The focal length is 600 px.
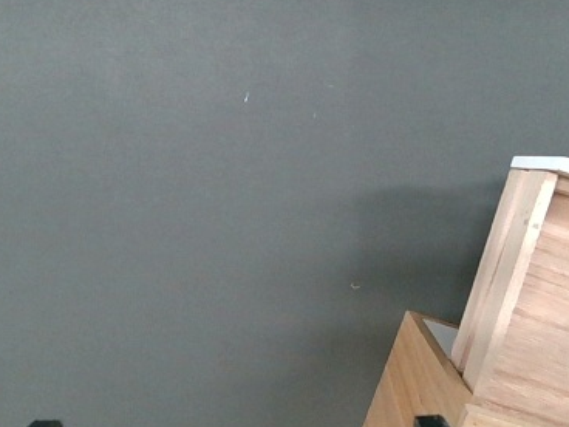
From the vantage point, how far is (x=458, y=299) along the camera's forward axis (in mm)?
582

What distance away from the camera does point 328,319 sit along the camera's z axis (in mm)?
586

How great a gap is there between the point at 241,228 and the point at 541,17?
0.33 metres

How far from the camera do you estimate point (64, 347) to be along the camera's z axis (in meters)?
0.59

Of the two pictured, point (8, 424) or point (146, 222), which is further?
point (8, 424)

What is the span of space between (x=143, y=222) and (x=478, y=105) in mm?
331

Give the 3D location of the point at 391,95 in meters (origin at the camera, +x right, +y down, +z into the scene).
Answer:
(0.098, -0.107, 0.550)

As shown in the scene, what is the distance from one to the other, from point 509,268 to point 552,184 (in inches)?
2.46

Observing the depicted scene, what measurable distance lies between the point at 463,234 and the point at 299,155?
173 millimetres

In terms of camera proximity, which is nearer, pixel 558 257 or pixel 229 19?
pixel 558 257

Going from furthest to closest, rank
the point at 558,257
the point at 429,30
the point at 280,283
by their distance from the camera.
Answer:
the point at 280,283
the point at 429,30
the point at 558,257

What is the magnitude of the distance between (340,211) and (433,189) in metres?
0.09

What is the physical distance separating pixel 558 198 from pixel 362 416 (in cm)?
30.1

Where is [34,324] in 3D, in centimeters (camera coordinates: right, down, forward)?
(-24.9, 11.0, 59.0)

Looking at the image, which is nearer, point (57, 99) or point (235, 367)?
point (57, 99)

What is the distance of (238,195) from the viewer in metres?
0.57

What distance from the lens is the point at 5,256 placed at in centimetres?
57.9

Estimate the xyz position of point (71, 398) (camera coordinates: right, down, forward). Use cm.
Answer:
(-21.7, 18.9, 60.3)

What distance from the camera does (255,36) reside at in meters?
0.54

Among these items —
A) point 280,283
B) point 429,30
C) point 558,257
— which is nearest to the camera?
point 558,257

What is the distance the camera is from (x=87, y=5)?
540mm

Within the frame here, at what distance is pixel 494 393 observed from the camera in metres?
0.46

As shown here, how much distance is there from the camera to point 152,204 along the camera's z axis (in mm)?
569
